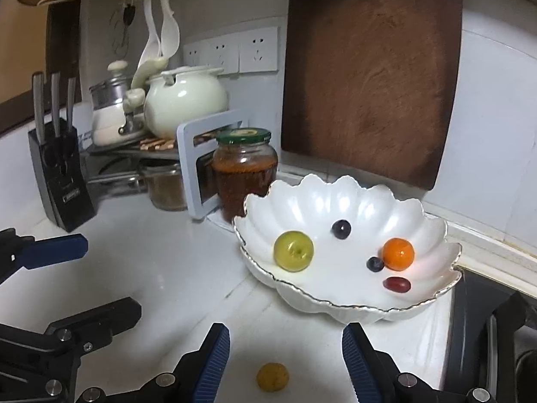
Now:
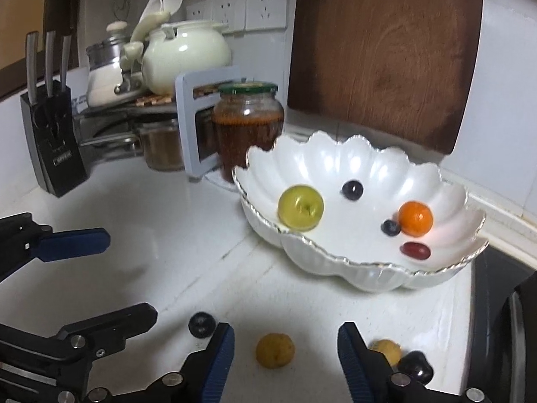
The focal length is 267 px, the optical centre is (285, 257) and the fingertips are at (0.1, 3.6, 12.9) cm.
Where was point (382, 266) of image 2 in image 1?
[358, 307]
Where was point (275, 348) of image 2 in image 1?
[273, 375]
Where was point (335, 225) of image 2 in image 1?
[325, 264]
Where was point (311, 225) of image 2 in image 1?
[303, 266]
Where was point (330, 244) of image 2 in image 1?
[318, 285]
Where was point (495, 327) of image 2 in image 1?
[474, 349]
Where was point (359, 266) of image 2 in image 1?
[339, 307]
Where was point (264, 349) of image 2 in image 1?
[263, 377]
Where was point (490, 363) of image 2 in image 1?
[466, 381]
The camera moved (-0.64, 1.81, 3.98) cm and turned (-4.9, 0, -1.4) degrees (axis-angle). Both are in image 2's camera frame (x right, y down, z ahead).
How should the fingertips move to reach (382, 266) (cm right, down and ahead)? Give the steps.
Match in image 1: (358, 307)
Lens distortion: small
Corrected for the turn = (358, 307) rotated by (4.9, 0, 1.4) degrees = (356, 285)
Parallax in x = 356 - 382 = -26 px
Pixels from centre = 356 - 285 = 71 px
Depth = (focal length * move right - pixels from centre * move ahead) / parallax = (267 * (-0.64) - 71 * 3.98) / (-26) = (-170.88 - 282.58) / (-26) = -453.46 / (-26) = 17.4 cm
Right of the camera: about 6.6 cm
Down from the camera: about 0.6 cm
From the fingertips = (right, down, depth) - fingertips = (6.6, 0.6, 17.4) - (0.1, 3.6, 12.9) = (6.5, -3.0, 4.5) cm
Between the fingers? no
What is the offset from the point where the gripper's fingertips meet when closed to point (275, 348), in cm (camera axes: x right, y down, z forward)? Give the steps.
Match in image 1: (273, 375)
Lens distortion: small
Corrected for the turn = (273, 375) rotated by (4.9, 0, 1.4) degrees = (271, 348)
Parallax in x = 271 - 275 = -4 px, too small to triangulate
Depth: about 17.5 cm
Right of the camera: about -0.6 cm
Down from the camera: about 6.2 cm
From the fingertips = (right, down, depth) - fingertips = (-0.6, 6.2, 17.5) - (0.1, 3.6, 12.9) = (-0.7, 2.6, 4.6) cm
Between the fingers? no
